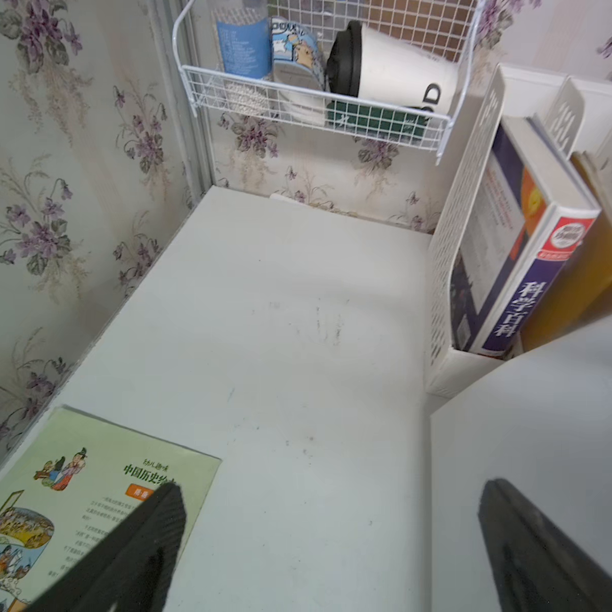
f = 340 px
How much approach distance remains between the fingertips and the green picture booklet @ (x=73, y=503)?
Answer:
5.8 in.
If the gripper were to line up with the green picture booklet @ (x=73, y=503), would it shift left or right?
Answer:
Left.
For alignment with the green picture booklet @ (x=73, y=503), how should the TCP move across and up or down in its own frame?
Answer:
9.8 in left, 8.6 in down.
